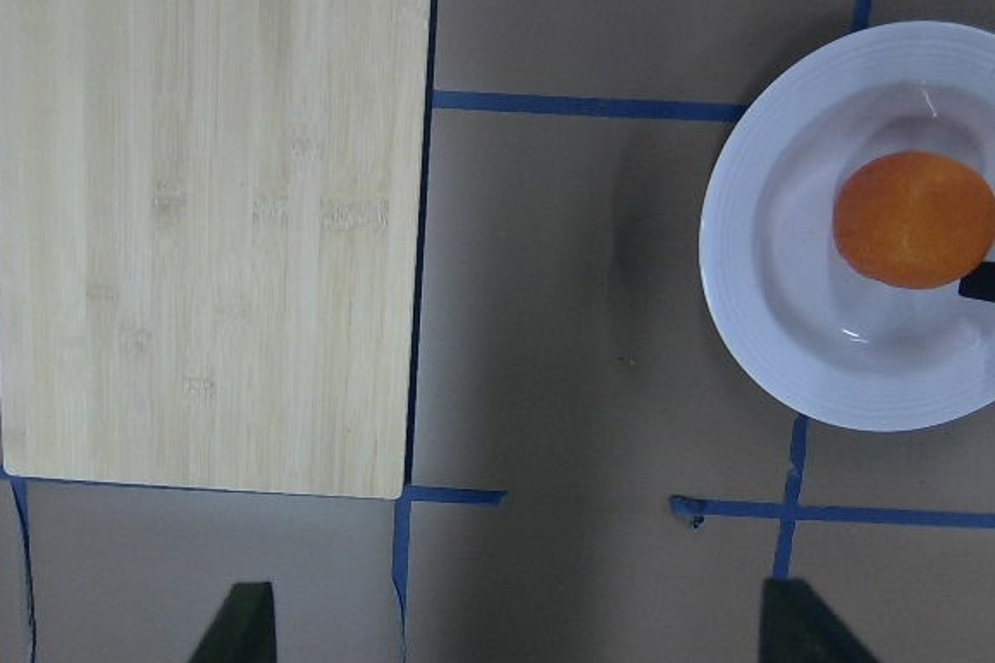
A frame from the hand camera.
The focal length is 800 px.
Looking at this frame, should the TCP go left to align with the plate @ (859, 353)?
no
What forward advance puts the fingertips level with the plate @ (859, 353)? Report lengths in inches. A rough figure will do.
about 12 in
